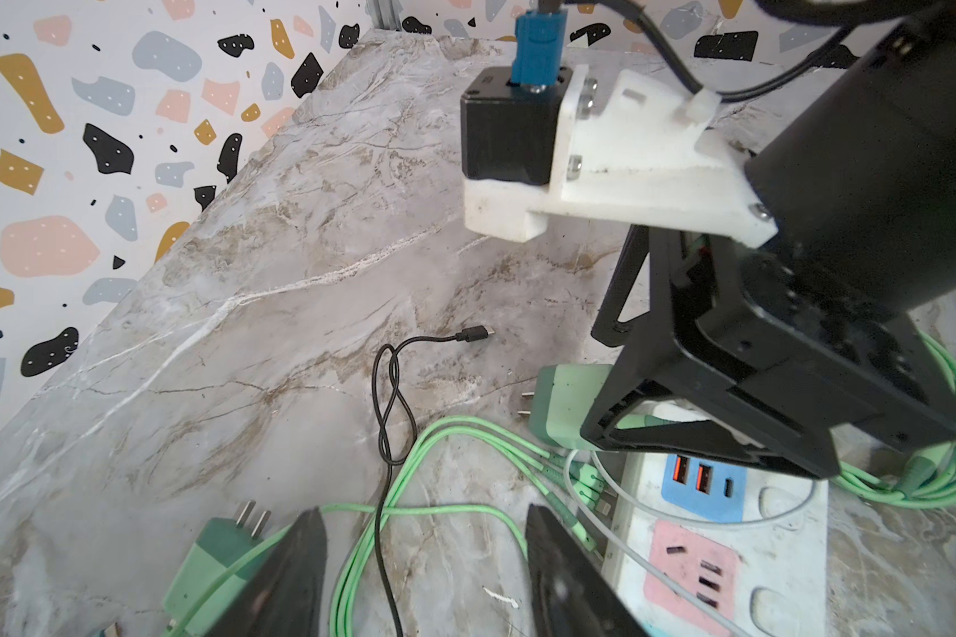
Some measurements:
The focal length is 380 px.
> Sideways, where's the white power strip compared to the fingertips? Give it in mm. Leave out the unit. Count right as positive.
144
> What advance is still needed to bring the fingertips level with the white power strip? Give it in mm. Leave out the unit.
38
> State the up/down offset of the white power strip from the gripper's pointing line in the tool frame. Give it in mm. Leave out the unit. Positive means up.
-81
